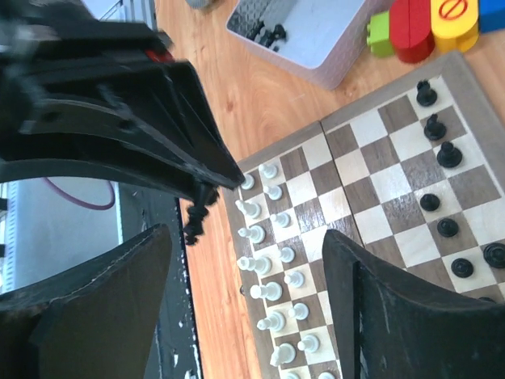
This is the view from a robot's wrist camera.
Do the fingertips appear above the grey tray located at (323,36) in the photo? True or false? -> false
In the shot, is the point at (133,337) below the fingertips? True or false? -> true
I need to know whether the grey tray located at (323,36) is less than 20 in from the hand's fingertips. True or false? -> true
